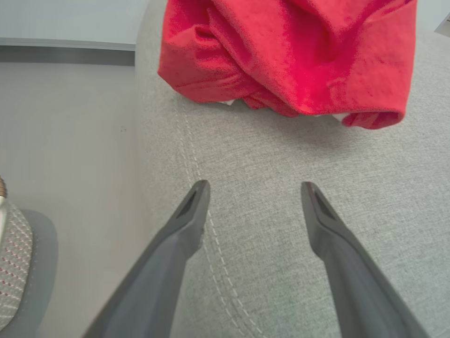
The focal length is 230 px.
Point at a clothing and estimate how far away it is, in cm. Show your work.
Location: (305, 57)
Endpoints: (159, 64), (412, 64)
Span in pixels = 412 - 159 = 253 px
Physical span ~ 16.3 cm
Distance = focal length * physical span / span in pixels = 230 * 16.3 / 253 = 14.8 cm
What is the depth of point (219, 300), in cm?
13.3
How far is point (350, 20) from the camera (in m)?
0.138
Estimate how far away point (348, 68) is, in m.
0.133
